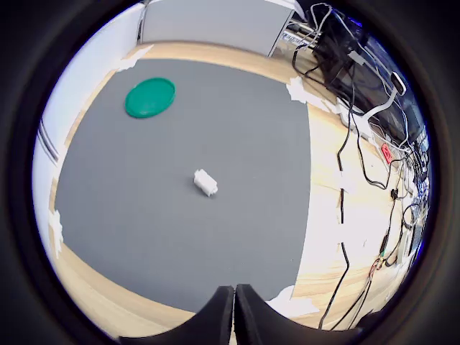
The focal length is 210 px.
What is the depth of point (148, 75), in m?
0.28
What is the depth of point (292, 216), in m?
0.24
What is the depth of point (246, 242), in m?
0.22
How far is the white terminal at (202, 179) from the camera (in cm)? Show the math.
Actual span: about 3.2 cm
Opposite edges: (194, 172), (216, 193)
Span in pixels = sqrt((216 - 194)^2 + (193 - 172)^2) = 30 px
Depth = focal length * actual span / span in pixels = 210 * 3.2 / 30 = 22.4 cm
